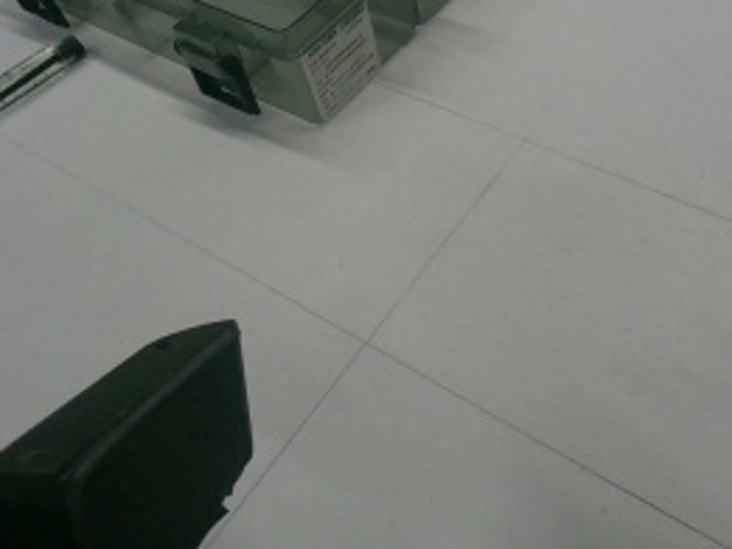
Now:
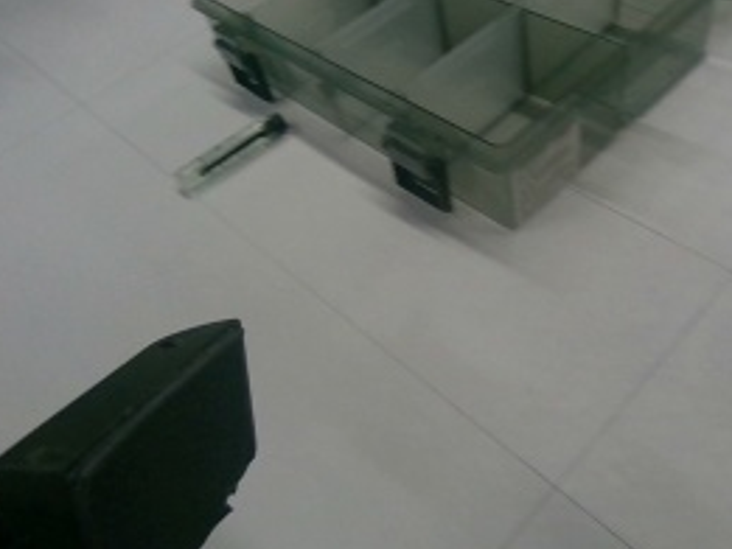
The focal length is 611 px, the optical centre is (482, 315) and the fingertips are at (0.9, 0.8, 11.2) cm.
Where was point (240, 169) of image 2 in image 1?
[37, 97]
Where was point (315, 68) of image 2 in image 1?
out of view
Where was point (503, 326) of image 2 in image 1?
[314, 212]
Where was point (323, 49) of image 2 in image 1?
out of view
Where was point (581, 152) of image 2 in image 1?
[379, 45]
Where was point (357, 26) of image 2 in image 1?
out of view
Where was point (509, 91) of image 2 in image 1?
out of view
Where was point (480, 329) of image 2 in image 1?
[292, 217]
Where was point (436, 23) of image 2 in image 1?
out of view
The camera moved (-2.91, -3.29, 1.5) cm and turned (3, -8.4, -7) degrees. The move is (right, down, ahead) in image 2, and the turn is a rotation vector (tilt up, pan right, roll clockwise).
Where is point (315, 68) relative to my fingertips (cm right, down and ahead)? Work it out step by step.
In image 1: out of view, so can't triangulate
Depth by eye: about 23.1 cm
Right of the camera = (x - centre x) * depth / focal length = (315 - 482) * 23.1 / 611 = -6.3 cm
Down from the camera = (y - centre y) * depth / focal length = (68 - 315) * 23.1 / 611 = -9.3 cm
From the fingertips = (right, down, depth) - fingertips = (-6.3, -9.3, 23.1) - (0.9, 0.8, 11.2) = (-7.2, -10.1, 11.9) cm
Is that point where the fingertips would close? no
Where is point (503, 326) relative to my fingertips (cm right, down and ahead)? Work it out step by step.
In image 1: (314, 212)
Lens distortion: small
Without the rotation = (314, 212) rotated by (-3, 8.4, 7) degrees = (419, 233)
Disparity in y = 233 - 326 = -93 px
Pixels from centre = 233 - 315 = -82 px
Depth = (focal length * move down - pixels from centre * move ahead) / disparity = (611 * (-3.29) - (-82) * 1.5) / (-93) = (-2010.19 - (-123)) / (-93) = -1887.19 / (-93) = 20.3 cm
Right of the camera = (x - centre x) * depth / focal length = (503 - 482) * 20.3 / 611 = 0.7 cm
Down from the camera = (y - centre y) * depth / focal length = (326 - 315) * 20.3 / 611 = 0.4 cm
From the fingertips = (right, down, depth) - fingertips = (0.7, 0.4, 20.3) - (0.9, 0.8, 11.2) = (-0.2, -0.4, 9.1) cm
Is that point where the fingertips would close? no
